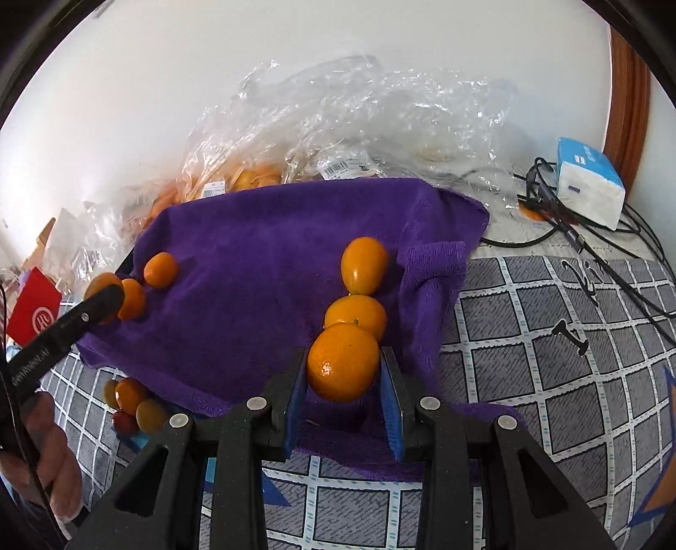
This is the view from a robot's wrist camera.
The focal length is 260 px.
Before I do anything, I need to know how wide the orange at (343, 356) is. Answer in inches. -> About 1.2 in across.
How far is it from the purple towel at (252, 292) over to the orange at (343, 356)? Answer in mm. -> Looks like 121 mm.
